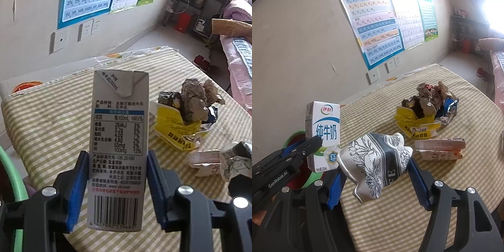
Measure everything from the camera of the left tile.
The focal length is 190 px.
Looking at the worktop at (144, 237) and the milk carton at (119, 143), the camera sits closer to the milk carton.
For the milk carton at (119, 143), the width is 0.036m.
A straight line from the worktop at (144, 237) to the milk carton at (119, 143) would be 0.165m long.
